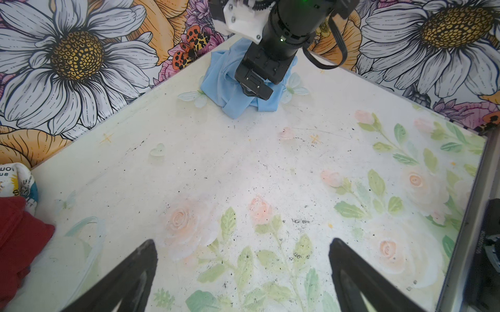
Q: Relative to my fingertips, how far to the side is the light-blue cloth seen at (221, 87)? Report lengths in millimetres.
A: Around 53 mm left.
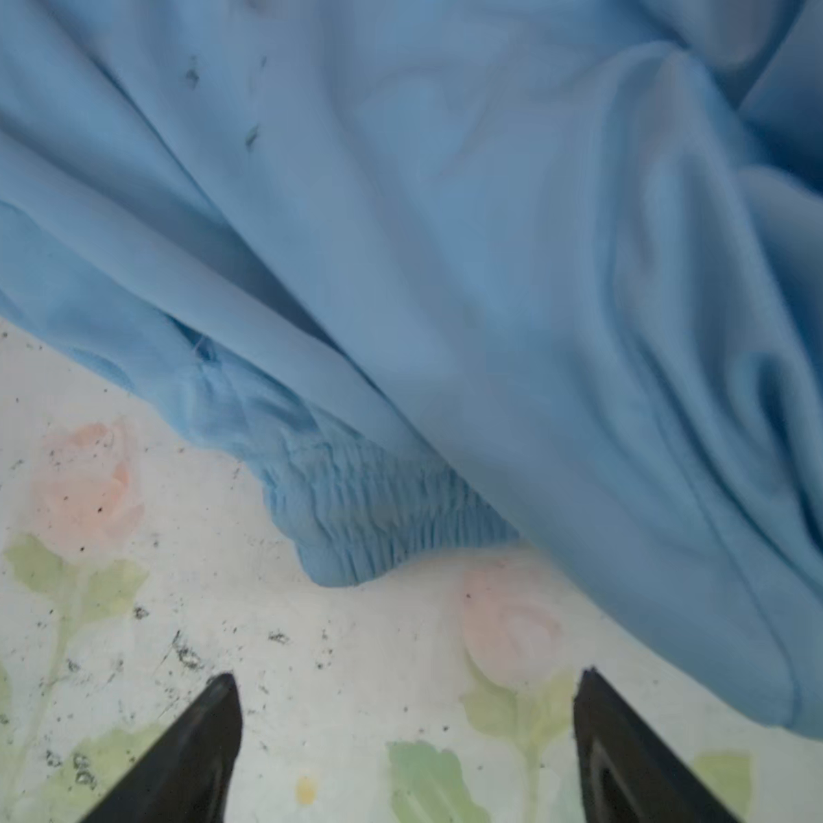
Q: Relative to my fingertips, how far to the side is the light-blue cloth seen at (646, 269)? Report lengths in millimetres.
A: Around 55 mm right.
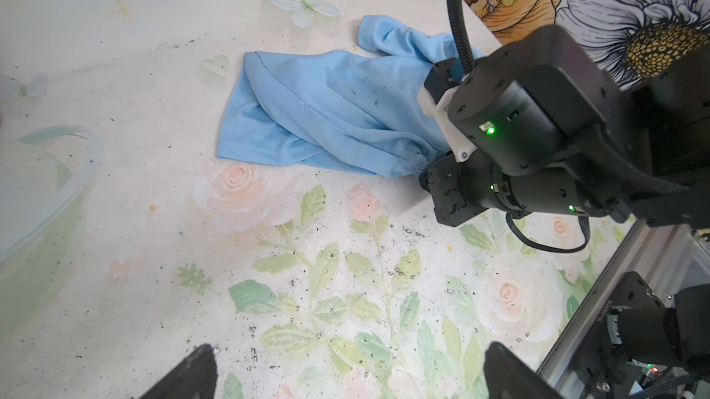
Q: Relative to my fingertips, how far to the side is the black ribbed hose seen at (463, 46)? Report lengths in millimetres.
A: Around 85 mm right.
